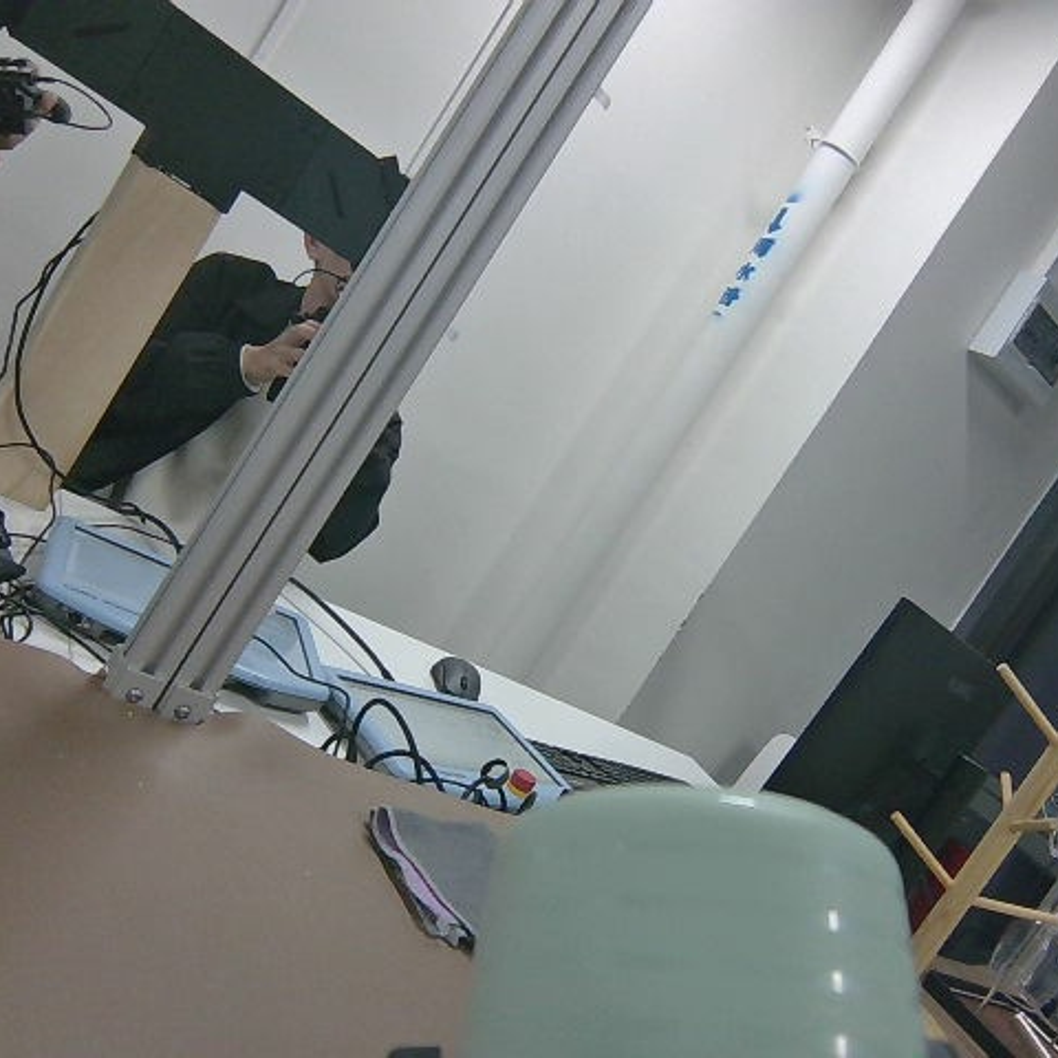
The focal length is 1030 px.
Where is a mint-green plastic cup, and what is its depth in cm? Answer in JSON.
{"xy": [666, 920], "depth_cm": 11.1}
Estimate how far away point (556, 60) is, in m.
0.634
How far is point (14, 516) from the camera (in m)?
1.107
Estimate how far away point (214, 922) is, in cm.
51.2
